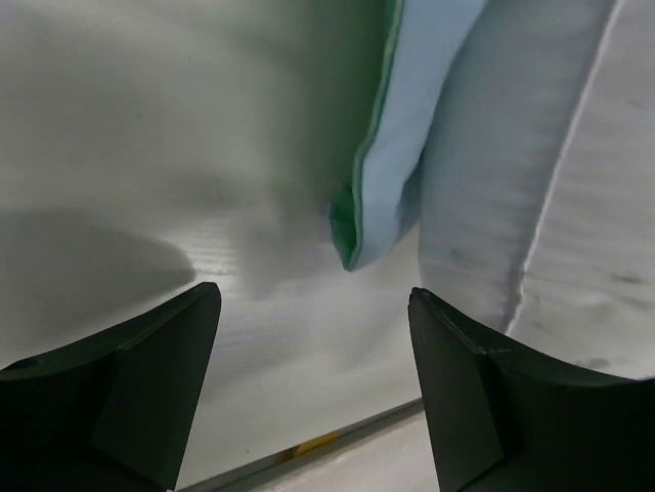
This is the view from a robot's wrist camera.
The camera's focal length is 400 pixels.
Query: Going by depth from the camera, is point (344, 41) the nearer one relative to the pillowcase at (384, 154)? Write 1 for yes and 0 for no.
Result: 0
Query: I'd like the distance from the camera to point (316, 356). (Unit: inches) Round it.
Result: 8 inches.
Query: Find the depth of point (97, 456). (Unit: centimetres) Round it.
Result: 7 centimetres.
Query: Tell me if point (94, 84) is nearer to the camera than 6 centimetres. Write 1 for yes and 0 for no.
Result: 0
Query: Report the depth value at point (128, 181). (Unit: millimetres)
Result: 126 millimetres.
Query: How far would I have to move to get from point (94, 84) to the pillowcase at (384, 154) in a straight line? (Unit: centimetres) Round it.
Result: 8 centimetres.
